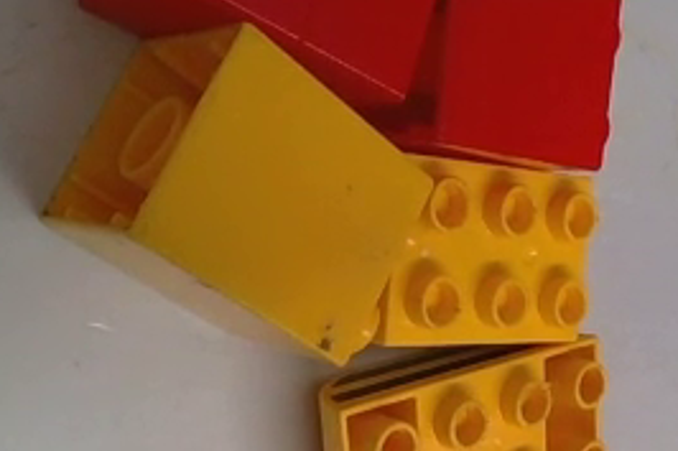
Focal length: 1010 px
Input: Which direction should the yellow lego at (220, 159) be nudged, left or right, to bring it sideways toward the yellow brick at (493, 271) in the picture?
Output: right
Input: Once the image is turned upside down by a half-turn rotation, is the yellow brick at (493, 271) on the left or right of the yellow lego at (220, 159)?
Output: left
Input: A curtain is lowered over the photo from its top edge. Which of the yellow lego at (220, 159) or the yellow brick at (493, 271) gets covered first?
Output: the yellow lego
